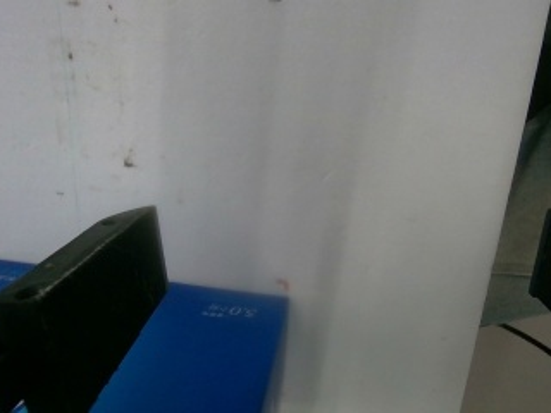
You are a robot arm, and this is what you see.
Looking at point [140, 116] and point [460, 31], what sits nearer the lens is point [460, 31].
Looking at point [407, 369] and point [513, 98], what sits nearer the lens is point [513, 98].
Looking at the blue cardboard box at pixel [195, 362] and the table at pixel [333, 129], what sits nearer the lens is the blue cardboard box.
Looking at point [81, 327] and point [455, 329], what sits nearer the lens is point [81, 327].
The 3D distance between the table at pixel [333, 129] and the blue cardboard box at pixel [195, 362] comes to 16 centimetres.
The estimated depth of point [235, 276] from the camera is 28 centimetres.
